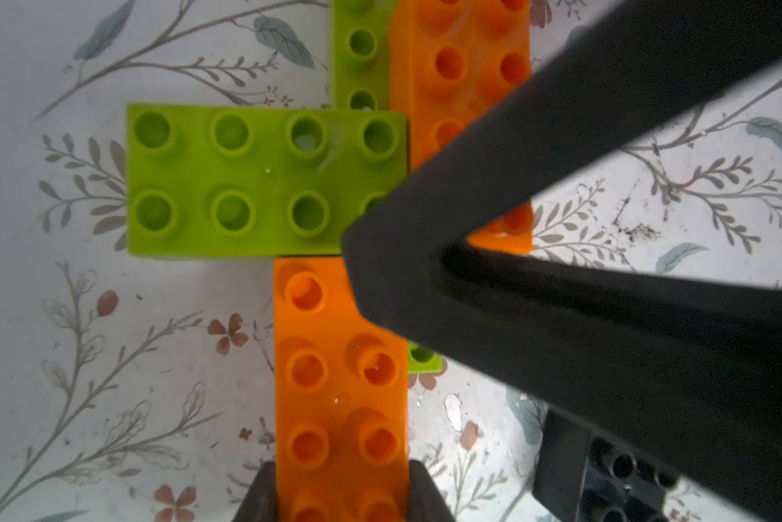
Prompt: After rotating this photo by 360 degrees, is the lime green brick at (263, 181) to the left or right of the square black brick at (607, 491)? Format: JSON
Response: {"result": "left"}

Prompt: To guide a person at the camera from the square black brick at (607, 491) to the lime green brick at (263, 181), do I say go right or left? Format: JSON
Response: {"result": "left"}

